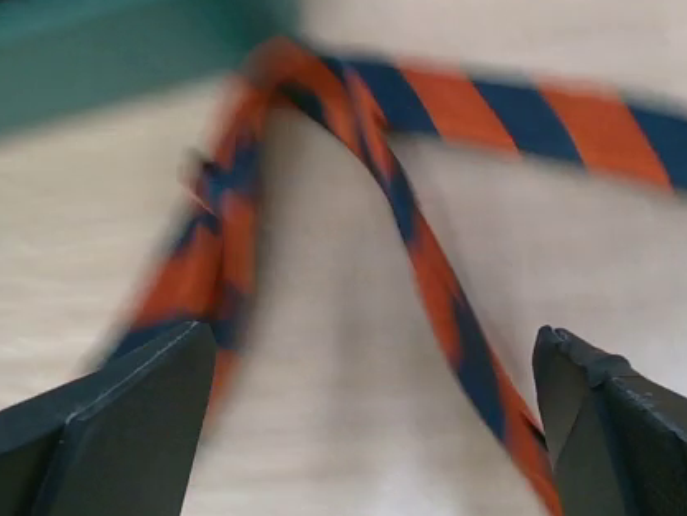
<question>What's nearer the camera in this picture, the surface at x=542, y=498 or the surface at x=554, y=409?</question>
<answer>the surface at x=554, y=409</answer>
<question>What's the as-the-crow-flies distance from the surface at x=111, y=281 to the surface at x=677, y=117? Measure in centimetres.</question>
<answer>approximately 23.2 cm</answer>
<question>How big is the depth gap between the surface at x=111, y=281 and the surface at x=677, y=117? Measure in centimetres.</question>
<answer>approximately 5.3 cm</answer>
<question>Report the point-to-point distance between the surface at x=554, y=409 and the surface at x=542, y=498. Measure in centimetres.</question>
<answer>approximately 9.9 cm</answer>
